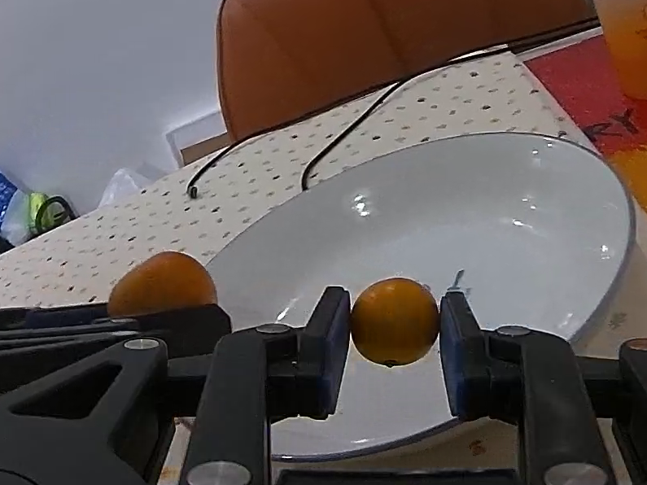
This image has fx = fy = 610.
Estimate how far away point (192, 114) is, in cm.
179.1
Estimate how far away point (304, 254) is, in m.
0.312
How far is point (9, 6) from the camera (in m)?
1.616
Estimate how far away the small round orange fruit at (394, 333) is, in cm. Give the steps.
True size ≈ 1.9 cm
Edge pixels: (394, 277), (394, 366)
Size in pixels = 366 − 277 = 89 px
Depth = focal length × true size / size in pixels = 610 × 1.9 / 89 = 13.0 cm
